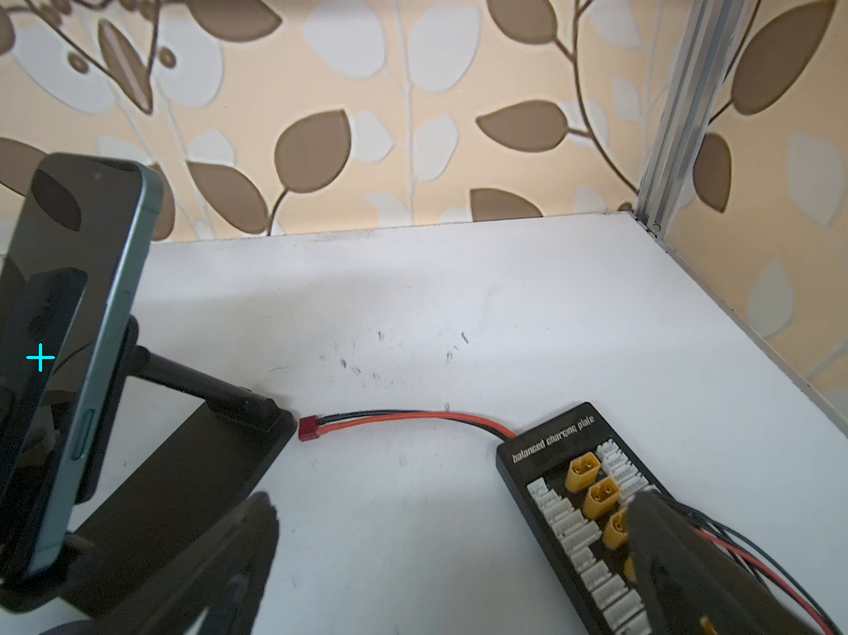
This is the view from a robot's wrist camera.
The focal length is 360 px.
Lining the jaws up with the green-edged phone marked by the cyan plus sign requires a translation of fifteen centimetres to the left and one centimetre up.
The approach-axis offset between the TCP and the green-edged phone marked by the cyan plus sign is five centimetres.
